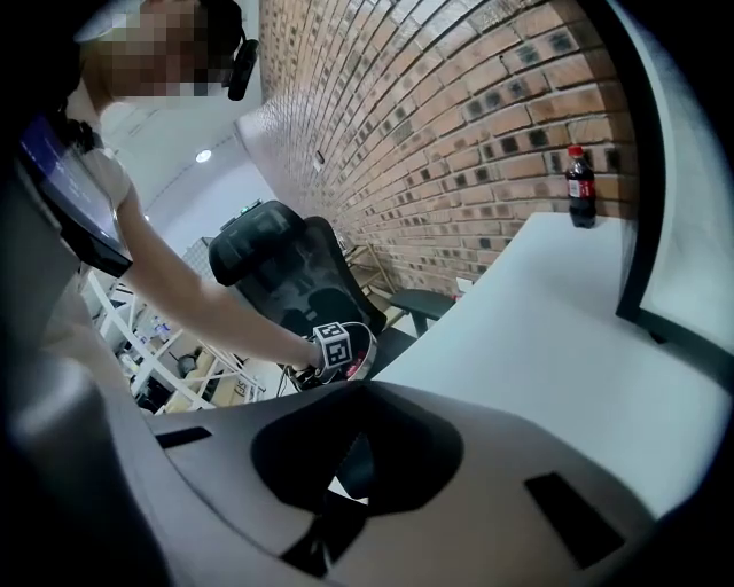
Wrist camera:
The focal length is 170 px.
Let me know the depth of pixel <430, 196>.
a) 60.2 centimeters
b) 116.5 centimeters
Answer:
a) 60.2 centimeters
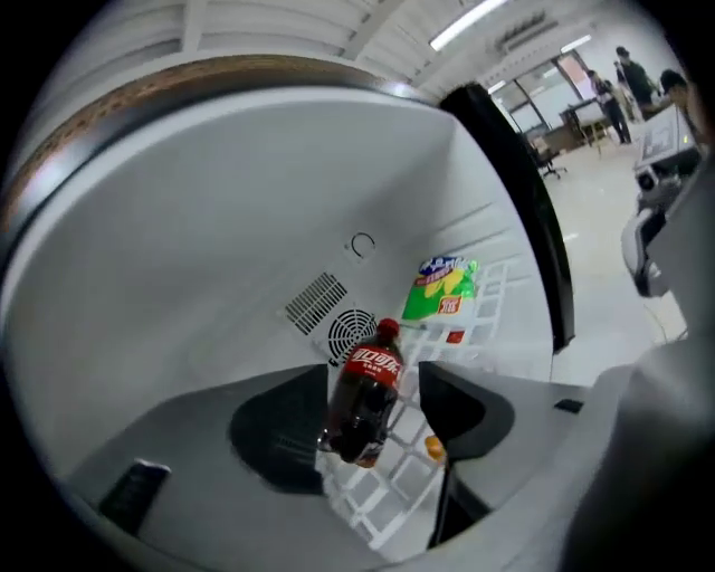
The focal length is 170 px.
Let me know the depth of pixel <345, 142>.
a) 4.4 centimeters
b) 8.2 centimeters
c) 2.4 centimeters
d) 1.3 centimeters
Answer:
b) 8.2 centimeters
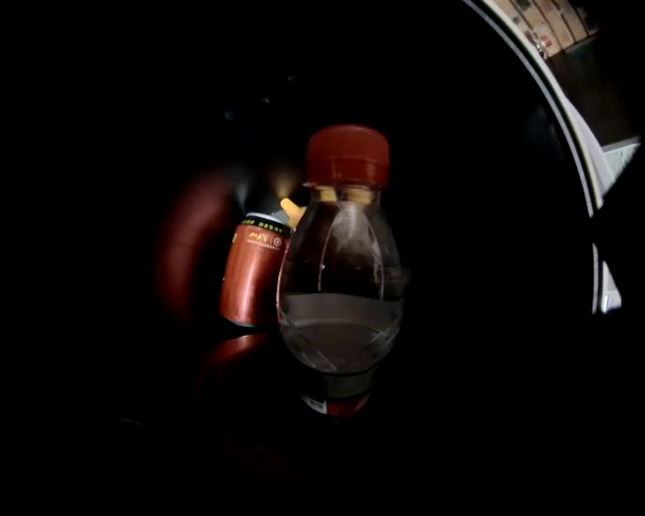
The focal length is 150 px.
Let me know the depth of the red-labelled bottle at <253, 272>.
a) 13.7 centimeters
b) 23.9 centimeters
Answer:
a) 13.7 centimeters
